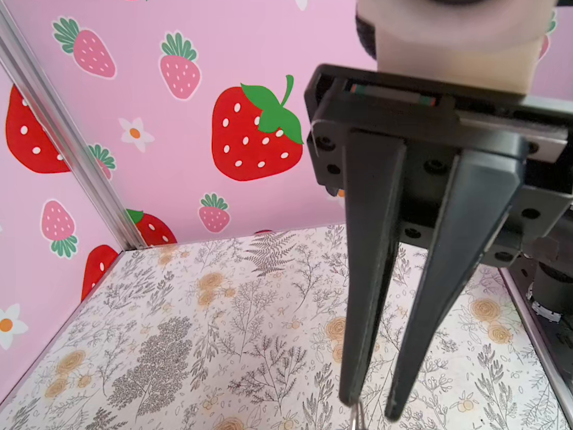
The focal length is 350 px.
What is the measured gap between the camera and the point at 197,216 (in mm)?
811

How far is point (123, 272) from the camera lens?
0.744m

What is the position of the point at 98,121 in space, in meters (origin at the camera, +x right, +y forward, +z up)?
(-0.332, 0.738, 0.155)

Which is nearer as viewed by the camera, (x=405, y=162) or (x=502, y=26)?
(x=502, y=26)

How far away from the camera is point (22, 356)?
0.617 meters

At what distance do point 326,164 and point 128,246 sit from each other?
0.797m

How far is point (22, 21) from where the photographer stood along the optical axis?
672 mm

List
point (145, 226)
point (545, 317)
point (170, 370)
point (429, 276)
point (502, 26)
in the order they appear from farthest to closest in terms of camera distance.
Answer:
point (145, 226) → point (170, 370) → point (545, 317) → point (429, 276) → point (502, 26)

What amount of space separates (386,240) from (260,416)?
377 mm

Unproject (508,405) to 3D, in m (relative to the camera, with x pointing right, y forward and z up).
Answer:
(0.239, 0.326, -0.192)

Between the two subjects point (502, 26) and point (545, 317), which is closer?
point (502, 26)

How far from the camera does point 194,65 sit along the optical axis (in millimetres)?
647

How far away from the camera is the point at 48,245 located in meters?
0.697

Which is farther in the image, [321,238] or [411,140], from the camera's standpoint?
[321,238]

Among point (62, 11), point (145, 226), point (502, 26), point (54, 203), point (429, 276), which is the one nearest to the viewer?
point (502, 26)

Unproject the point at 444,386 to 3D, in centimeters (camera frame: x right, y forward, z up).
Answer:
(18.1, 36.4, -18.5)

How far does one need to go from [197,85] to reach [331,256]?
359mm

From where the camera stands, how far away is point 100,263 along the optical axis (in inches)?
31.14

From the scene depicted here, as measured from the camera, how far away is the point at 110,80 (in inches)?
27.29

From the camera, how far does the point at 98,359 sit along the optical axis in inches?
22.39

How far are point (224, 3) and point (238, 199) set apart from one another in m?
0.323

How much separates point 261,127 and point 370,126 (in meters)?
0.579

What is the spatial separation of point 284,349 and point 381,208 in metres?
0.411
